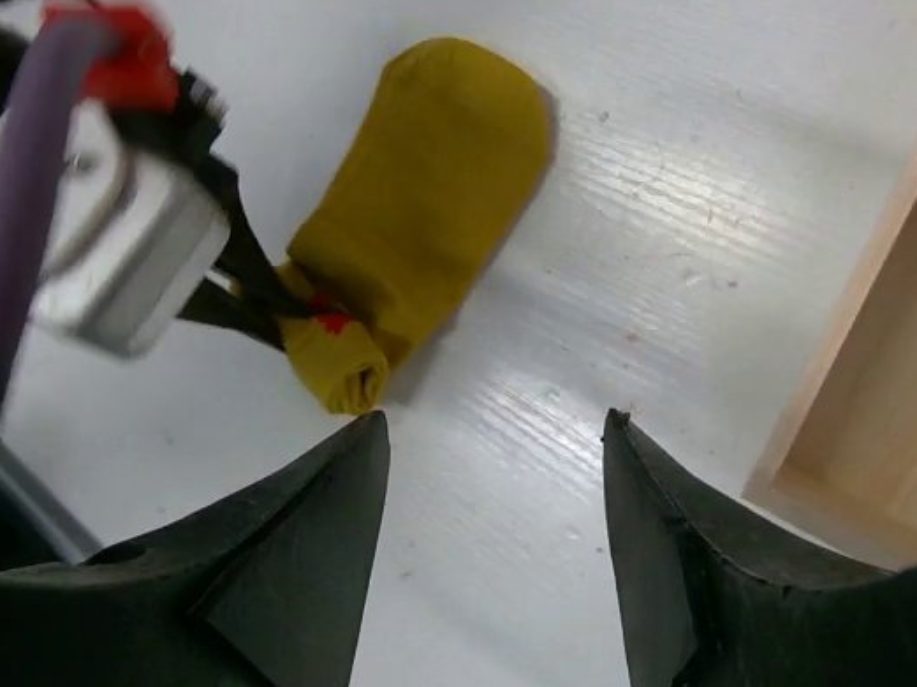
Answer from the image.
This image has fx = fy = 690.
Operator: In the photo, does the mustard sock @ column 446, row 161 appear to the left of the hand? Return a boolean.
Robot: true
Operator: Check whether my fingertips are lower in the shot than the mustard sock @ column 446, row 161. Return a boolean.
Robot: true
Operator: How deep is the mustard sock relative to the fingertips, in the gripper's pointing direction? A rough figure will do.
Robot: 16 cm
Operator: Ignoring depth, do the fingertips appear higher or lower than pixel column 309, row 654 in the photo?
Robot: higher
